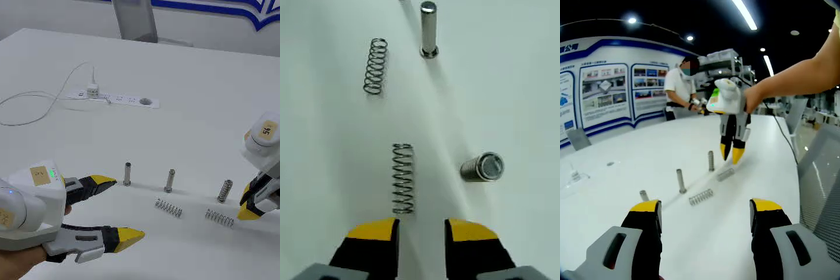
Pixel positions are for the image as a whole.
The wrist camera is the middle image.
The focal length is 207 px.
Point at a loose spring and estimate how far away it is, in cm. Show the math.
Position in the image: (402, 177)
Edges: (403, 143), (403, 215)
Apparent span = 215 - 143 = 72 px
Physical span ~ 5.5 cm
Distance from the camera = focal length * physical span / apparent span = 207 * 5.5 / 72 = 15.8 cm
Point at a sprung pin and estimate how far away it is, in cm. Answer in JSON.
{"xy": [483, 166], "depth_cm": 10.1}
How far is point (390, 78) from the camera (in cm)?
17.5
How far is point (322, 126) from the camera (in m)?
0.165
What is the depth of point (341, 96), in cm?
17.2
